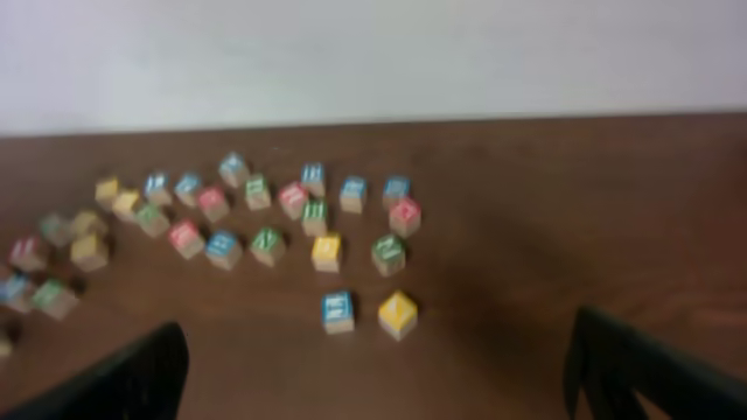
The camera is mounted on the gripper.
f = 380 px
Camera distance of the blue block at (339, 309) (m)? Approximately 0.402 metres
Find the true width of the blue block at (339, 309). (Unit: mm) Approximately 33 millimetres
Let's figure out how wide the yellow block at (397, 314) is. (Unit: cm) Approximately 4.3 centimetres
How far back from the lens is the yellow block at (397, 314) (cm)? Approximately 39.3 centimetres
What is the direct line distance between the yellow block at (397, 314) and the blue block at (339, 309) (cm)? Approximately 6.2 centimetres
